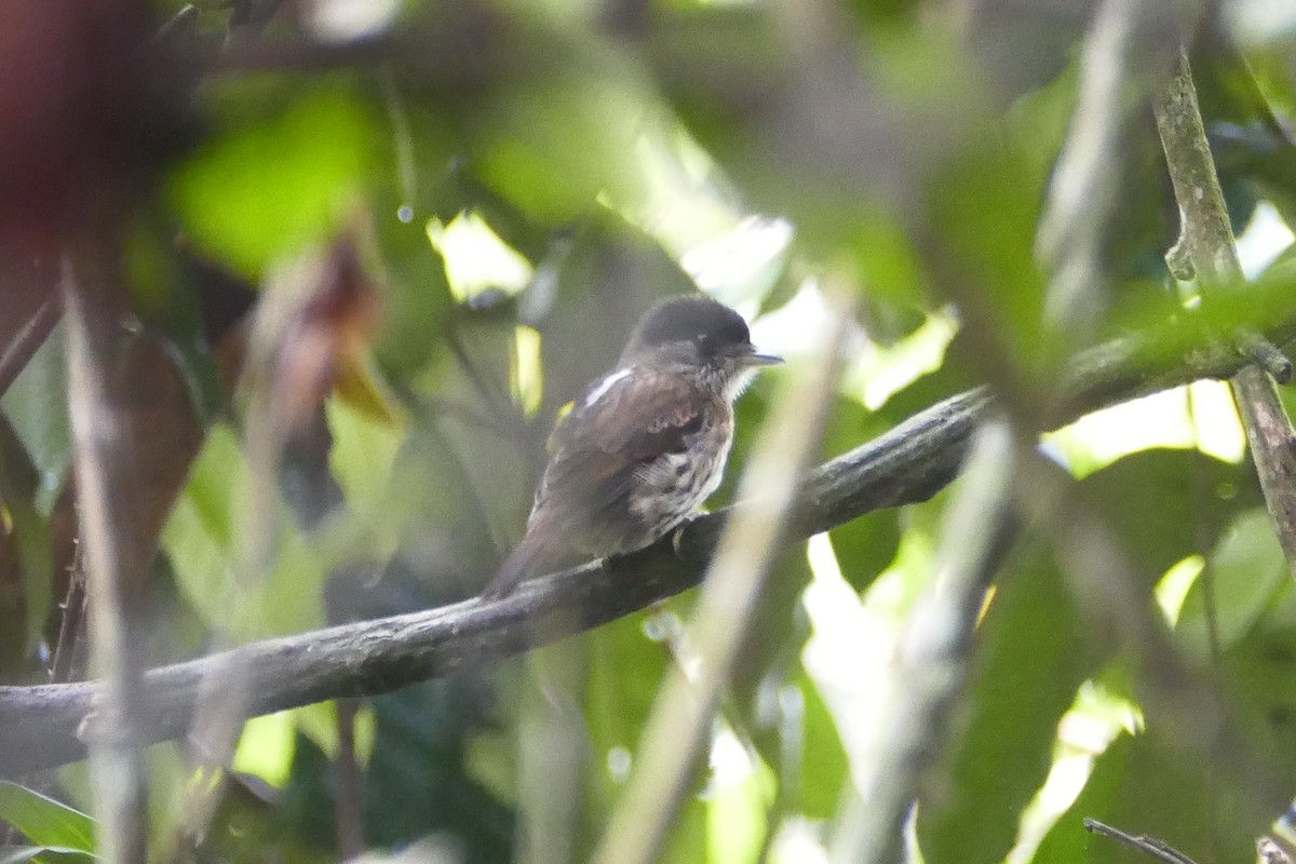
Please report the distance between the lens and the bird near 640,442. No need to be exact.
It's about 687 millimeters away.
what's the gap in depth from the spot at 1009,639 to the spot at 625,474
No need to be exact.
128 millimeters.
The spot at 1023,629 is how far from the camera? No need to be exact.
Estimated at 545 millimeters.
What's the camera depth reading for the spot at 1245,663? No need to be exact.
559 millimeters.
